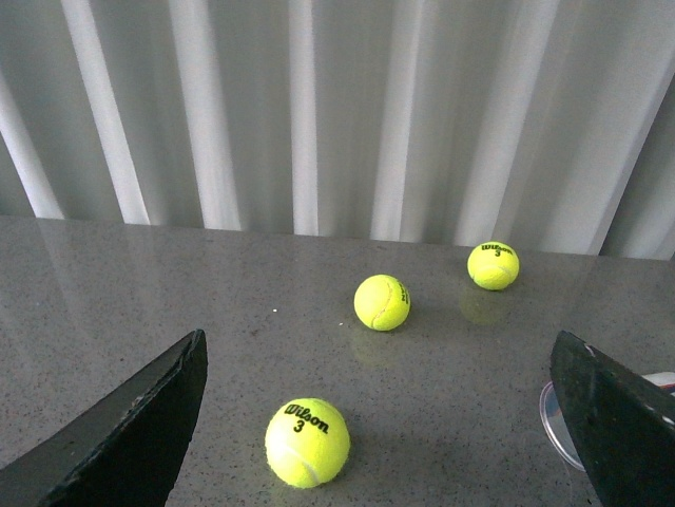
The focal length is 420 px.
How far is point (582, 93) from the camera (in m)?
0.58
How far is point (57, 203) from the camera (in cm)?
71.6
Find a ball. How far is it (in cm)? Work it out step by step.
Pixel: (308, 435)
Opposite edges: (292, 400), (320, 483)
Span in the image = sqrt((320 - 292)^2 + (483 - 400)^2) = 88 px
Real span: about 6.5 cm
Depth = focal length * real span / span in the image = 420 * 6.5 / 88 = 31.0 cm
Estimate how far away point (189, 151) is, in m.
0.66
